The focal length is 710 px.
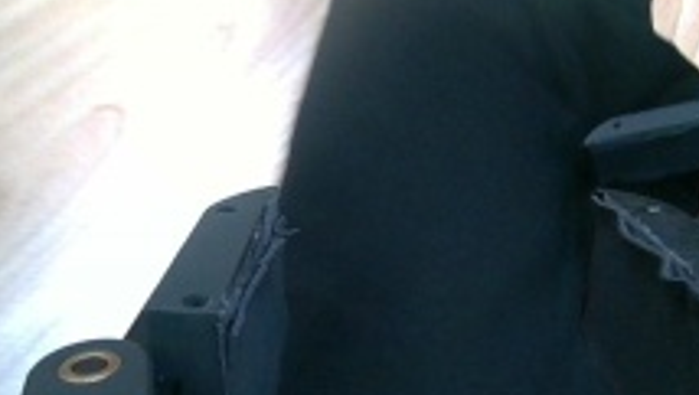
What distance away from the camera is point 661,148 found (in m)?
0.22

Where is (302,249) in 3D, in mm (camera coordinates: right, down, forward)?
(-14, 16, 217)

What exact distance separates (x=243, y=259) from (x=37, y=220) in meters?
0.14

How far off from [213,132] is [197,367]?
0.16m

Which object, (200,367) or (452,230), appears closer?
(200,367)

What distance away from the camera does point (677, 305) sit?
81 millimetres

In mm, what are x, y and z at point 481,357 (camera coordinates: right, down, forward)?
(41, 49, 214)

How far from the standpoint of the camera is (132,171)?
0.705ft

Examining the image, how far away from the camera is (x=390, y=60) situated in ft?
0.84

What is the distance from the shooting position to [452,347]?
0.21 meters

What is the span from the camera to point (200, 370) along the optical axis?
0.08 metres

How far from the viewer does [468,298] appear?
221 millimetres

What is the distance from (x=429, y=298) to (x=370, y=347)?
0.03m

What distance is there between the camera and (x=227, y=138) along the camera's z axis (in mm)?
228

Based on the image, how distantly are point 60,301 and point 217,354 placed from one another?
13.4 centimetres

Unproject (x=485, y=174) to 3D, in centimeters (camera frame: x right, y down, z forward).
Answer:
(4.7, -0.8, 24.3)

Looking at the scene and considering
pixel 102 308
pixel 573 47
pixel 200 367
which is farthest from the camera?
pixel 573 47

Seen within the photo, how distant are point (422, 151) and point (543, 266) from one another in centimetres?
5.6

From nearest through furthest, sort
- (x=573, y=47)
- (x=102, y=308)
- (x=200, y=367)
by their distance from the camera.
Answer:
(x=200, y=367) → (x=102, y=308) → (x=573, y=47)

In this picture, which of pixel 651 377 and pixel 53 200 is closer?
pixel 651 377

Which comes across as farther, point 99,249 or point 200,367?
point 99,249

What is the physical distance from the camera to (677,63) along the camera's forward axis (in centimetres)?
26.4
